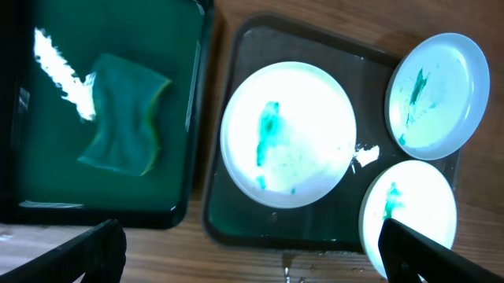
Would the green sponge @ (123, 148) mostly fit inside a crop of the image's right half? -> no
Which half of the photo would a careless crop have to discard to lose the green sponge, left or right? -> left
